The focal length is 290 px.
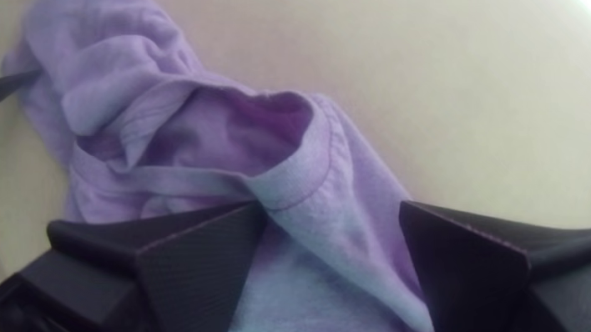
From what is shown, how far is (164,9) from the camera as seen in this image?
0.17m

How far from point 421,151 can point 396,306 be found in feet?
0.30

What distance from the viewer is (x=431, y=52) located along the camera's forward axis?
0.526 ft

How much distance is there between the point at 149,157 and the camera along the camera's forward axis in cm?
11.9

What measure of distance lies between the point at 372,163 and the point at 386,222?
0.03m

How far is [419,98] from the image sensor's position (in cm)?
16.0

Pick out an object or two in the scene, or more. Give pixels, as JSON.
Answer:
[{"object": "gaping neckband", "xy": [289, 180]}]

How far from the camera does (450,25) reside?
0.524 feet

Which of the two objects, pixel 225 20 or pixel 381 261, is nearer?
pixel 381 261

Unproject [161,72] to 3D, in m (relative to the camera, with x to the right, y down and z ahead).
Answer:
(-0.068, -0.044, 0.126)

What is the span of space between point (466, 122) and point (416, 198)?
6.0cm

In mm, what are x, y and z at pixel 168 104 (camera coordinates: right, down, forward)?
(-55, -25, 113)

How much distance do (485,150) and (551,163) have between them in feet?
0.23

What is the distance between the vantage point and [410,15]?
162 millimetres

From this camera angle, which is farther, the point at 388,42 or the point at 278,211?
the point at 388,42

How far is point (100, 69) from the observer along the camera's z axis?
13.6cm

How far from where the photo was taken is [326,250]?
0.340 ft
